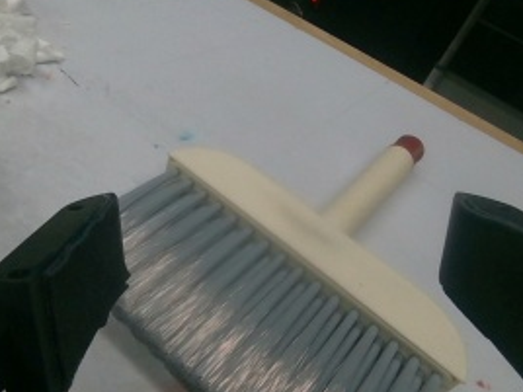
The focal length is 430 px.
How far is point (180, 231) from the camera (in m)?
0.184
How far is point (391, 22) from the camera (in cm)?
166.6
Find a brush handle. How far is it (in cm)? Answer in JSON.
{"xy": [352, 209], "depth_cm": 23.9}
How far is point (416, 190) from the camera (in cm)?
29.8
